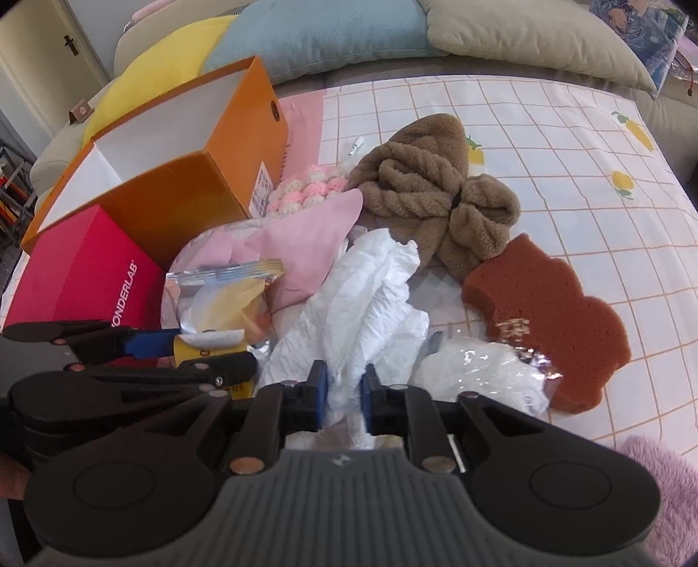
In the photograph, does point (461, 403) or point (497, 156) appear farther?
point (497, 156)

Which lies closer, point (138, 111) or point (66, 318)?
point (66, 318)

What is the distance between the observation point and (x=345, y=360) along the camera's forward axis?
124 mm

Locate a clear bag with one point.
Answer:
(480,375)

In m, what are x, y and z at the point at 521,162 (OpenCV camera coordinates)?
(0.180, -0.134, 0.276)

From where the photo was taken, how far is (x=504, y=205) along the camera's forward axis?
19.2 cm

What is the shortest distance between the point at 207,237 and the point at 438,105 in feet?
1.032

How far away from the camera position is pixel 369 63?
449 millimetres

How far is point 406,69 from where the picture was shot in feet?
1.438

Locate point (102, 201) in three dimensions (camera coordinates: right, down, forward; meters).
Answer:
(-0.191, -0.073, 0.199)

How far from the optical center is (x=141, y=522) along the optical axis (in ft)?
0.116

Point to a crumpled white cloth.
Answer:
[371,297]

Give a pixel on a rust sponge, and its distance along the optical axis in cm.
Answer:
[545, 314], 17.0 cm

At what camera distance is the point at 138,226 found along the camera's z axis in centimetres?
22.7

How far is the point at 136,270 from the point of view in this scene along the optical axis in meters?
0.237

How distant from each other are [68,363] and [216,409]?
100mm

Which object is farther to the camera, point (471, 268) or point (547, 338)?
point (471, 268)

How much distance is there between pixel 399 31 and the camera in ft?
1.256

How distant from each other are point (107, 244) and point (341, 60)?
1.479 feet

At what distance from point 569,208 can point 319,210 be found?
22.3cm

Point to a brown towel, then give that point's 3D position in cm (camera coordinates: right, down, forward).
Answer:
[428, 188], at (5.7, -7.2, 20.9)
